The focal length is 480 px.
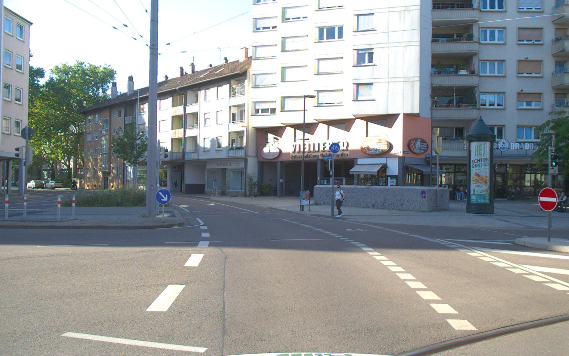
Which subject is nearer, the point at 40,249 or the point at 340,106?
the point at 40,249

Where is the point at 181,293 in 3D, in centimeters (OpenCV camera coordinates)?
(-153, 161, 682)

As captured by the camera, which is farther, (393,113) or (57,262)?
(393,113)

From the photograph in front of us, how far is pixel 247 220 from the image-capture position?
24.4m

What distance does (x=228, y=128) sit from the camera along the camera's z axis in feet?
176

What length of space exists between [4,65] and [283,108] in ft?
80.9

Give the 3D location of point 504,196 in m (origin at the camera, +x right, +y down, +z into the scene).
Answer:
(19.42, 1.87, 43.18)

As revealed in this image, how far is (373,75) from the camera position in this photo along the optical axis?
39704 mm

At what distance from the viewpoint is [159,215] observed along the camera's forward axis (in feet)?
81.7

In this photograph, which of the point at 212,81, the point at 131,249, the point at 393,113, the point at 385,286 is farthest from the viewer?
the point at 212,81

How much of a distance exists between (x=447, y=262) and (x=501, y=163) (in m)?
34.8

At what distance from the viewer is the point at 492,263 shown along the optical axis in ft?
33.5

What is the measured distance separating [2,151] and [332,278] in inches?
1652

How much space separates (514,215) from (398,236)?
1629cm

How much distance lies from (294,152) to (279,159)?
88.0 inches

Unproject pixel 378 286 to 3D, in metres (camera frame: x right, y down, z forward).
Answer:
(1.42, 1.68, 7.61)

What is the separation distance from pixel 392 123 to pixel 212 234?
85.9ft

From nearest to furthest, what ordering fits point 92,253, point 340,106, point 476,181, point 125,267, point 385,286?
point 385,286, point 125,267, point 92,253, point 476,181, point 340,106

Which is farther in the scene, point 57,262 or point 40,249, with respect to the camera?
point 40,249

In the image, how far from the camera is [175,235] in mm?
16165

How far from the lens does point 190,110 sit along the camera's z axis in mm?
59383

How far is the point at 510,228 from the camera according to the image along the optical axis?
21.8 metres

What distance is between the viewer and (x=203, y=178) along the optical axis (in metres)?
61.5
